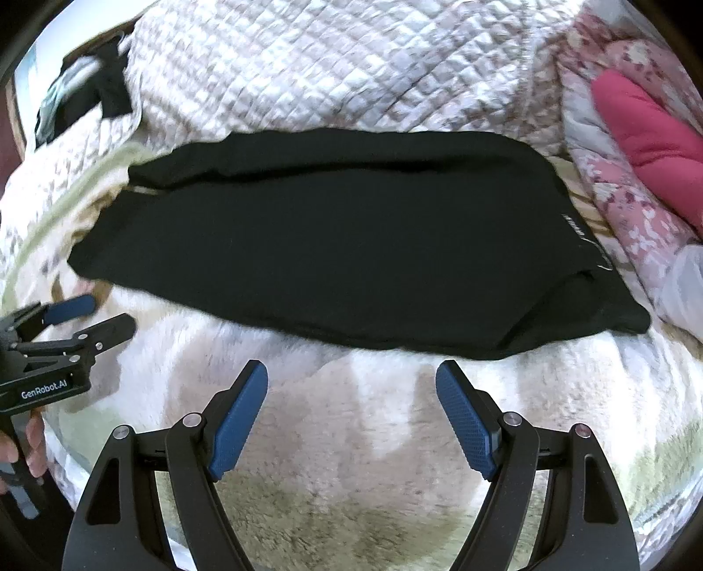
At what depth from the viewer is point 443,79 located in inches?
11.92

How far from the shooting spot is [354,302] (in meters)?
0.145

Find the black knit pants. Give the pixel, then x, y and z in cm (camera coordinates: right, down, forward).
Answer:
[343,246], at (-0.4, -3.1, 17.4)

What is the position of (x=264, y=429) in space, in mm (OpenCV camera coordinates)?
(-41, 65, 113)

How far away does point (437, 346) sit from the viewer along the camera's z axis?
0.128 metres

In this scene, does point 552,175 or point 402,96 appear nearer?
point 552,175

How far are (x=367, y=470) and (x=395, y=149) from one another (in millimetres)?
277

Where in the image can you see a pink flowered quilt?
(621,192)

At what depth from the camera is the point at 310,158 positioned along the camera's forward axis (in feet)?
0.821

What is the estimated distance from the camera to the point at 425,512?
0.273 ft

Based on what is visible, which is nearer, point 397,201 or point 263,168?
point 397,201

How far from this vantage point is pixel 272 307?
0.490 feet

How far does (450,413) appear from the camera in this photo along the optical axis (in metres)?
0.092

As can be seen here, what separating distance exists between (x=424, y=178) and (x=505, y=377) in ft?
0.606

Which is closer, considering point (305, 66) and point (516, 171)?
point (516, 171)

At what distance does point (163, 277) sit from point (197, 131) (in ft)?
1.362

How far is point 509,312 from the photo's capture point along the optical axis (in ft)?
0.409

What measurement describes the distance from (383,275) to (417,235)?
0.142 feet

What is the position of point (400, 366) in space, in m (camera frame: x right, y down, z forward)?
(0.025, 0.036, 0.130)
